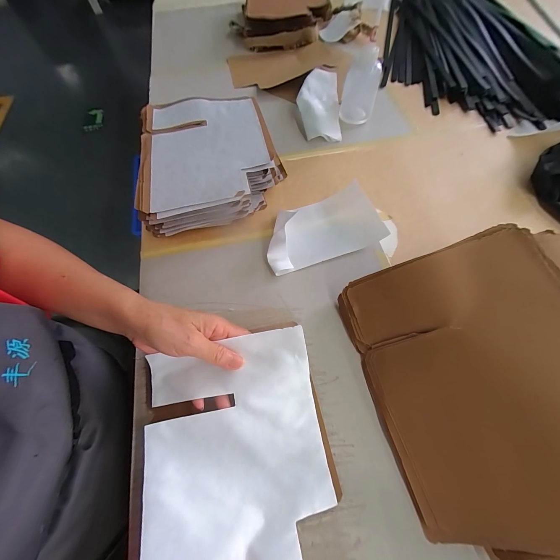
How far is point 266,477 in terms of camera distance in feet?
0.814

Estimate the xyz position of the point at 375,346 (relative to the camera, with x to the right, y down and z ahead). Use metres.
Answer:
(0.116, 0.081, 0.301)

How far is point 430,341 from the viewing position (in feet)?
0.862

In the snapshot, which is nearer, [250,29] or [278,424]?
[278,424]

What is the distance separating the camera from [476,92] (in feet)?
1.680

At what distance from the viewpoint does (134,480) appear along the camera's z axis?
0.258 meters

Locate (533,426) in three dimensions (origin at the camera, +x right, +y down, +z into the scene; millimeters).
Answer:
(218, 126, 212)

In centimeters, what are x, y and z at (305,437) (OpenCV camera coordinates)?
(2.8, 17.2, 27.0)

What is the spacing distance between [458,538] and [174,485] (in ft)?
0.885

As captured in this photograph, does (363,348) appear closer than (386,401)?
No

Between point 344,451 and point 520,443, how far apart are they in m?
0.157

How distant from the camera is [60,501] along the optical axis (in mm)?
233

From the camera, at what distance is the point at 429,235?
39.5 centimetres

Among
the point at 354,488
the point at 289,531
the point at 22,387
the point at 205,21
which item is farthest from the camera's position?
the point at 205,21

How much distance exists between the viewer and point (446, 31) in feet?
1.897

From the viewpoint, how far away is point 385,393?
28.1 centimetres

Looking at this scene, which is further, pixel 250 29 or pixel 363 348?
pixel 250 29

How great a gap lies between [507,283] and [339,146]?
37.8cm

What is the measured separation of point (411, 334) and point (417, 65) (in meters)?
0.636

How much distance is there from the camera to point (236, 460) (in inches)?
9.80

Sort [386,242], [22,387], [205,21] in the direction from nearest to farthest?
[22,387] < [386,242] < [205,21]

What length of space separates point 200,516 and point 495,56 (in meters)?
0.992

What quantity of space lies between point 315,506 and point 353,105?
0.667m
